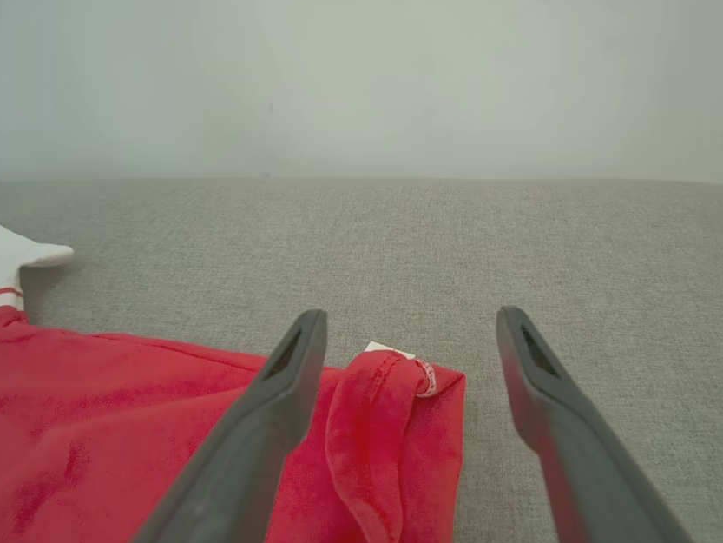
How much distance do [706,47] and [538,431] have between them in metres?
0.506

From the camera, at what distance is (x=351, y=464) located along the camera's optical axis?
153 millimetres

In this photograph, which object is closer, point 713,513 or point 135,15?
point 713,513

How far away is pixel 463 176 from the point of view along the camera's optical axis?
521 mm

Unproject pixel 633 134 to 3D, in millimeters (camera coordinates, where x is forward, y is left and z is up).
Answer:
(451, -306, 157)

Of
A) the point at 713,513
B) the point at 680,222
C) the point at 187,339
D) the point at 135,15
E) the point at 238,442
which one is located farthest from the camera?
the point at 135,15

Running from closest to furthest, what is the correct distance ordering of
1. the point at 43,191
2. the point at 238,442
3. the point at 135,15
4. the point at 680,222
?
the point at 238,442 < the point at 680,222 < the point at 43,191 < the point at 135,15

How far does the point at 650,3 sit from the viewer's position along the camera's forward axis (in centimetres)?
37.7

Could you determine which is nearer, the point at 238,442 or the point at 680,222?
the point at 238,442

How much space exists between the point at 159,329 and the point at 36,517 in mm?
101

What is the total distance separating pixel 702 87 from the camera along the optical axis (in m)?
0.408

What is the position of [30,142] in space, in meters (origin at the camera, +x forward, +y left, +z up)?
(0.600, 0.410, 0.159)

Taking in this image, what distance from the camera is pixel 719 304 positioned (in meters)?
0.221

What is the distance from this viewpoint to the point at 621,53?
1.336 ft

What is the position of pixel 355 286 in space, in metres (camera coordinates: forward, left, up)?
(0.257, 0.003, -0.009)

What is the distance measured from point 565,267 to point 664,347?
0.076 meters

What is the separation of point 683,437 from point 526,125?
0.391 meters

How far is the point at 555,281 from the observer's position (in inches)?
9.65

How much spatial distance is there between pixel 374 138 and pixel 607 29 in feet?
0.864

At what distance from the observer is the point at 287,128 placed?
52.8cm

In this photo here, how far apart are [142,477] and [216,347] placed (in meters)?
0.072

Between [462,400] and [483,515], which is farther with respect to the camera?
[462,400]

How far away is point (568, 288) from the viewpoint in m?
0.240
